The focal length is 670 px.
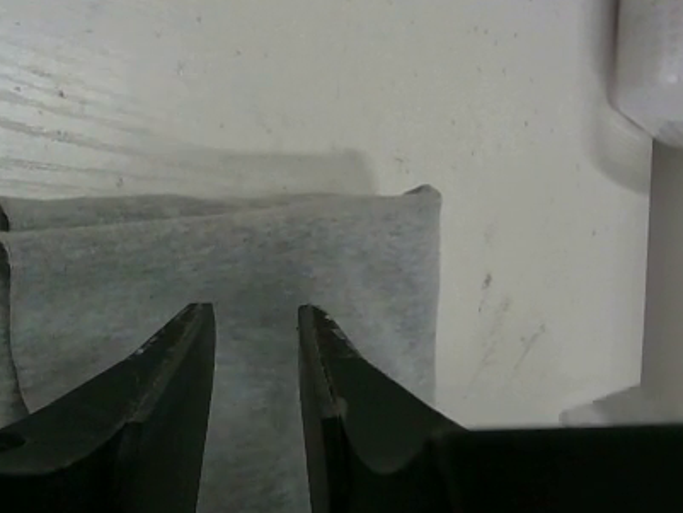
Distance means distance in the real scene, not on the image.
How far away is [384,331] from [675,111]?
16.94 inches

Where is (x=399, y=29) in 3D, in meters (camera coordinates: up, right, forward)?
(0.103, 0.026, 0.304)

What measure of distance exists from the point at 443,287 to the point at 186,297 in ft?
0.630

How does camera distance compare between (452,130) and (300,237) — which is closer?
(300,237)

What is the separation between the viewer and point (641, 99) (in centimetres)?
56.2

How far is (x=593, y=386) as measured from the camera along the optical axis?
0.574 m

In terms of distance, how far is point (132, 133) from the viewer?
7.46 inches

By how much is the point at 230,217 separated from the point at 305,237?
2.9cm

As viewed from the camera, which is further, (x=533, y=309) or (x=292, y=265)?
(x=533, y=309)

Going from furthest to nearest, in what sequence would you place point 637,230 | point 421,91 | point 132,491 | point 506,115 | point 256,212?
point 637,230 → point 506,115 → point 421,91 → point 256,212 → point 132,491

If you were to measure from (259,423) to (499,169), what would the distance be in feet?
0.810

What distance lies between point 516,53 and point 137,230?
313 mm

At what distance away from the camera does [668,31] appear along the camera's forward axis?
1.762 ft

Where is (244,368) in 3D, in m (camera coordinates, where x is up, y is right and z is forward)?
(-0.034, -0.030, 0.202)

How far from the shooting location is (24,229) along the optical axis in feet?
0.503

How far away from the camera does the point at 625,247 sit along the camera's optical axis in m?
0.634

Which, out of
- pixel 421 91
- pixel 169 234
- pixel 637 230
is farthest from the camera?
pixel 637 230

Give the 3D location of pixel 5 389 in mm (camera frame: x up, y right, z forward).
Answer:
(-33, -82, 155)

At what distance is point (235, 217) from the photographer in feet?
0.628

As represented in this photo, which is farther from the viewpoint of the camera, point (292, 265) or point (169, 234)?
point (292, 265)

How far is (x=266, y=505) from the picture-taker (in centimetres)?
21.4

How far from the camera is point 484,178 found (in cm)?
38.4

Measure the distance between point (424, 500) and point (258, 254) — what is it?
160mm
